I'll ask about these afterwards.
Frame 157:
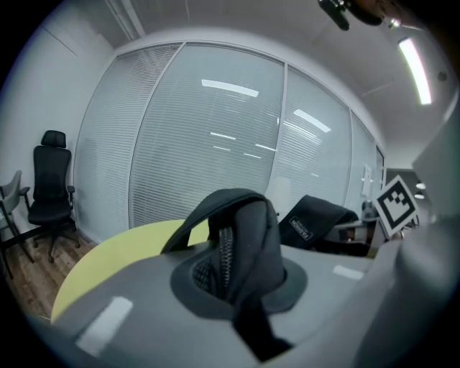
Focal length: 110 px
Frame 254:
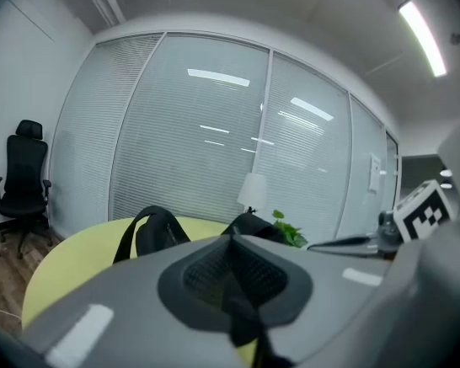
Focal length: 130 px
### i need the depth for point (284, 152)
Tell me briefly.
It's about 0.964 m away.

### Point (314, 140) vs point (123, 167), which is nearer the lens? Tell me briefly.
The closer one is point (123, 167).

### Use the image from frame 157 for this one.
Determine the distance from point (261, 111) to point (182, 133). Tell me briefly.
0.640 m or so.

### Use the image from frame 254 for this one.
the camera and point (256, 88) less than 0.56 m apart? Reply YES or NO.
NO

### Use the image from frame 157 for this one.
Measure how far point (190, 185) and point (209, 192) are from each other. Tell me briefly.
Straight line: 0.143 m.

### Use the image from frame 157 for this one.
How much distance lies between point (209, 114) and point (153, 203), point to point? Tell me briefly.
Roughly 0.792 m in a straight line.

